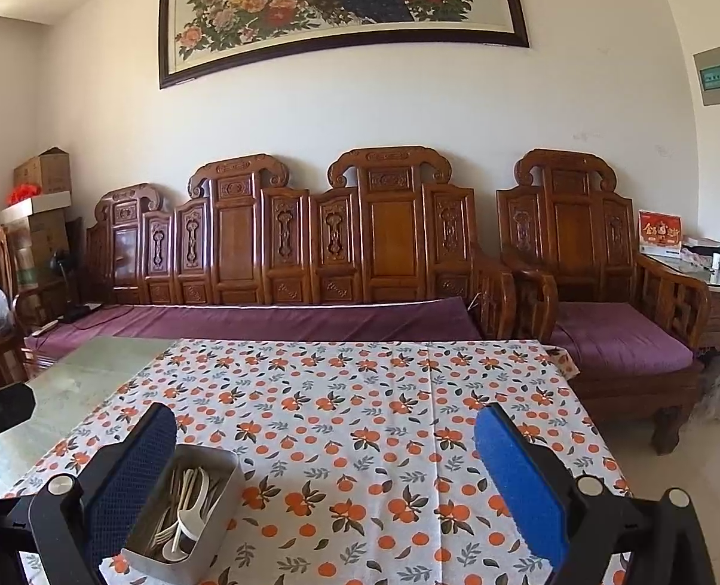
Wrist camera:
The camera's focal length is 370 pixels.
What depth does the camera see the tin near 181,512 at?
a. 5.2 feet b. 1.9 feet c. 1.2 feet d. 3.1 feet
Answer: c
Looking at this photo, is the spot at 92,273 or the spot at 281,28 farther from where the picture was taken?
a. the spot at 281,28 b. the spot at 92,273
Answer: b
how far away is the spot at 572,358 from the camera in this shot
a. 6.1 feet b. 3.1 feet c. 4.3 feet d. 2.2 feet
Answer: b
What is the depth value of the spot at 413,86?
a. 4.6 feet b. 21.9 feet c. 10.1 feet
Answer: a
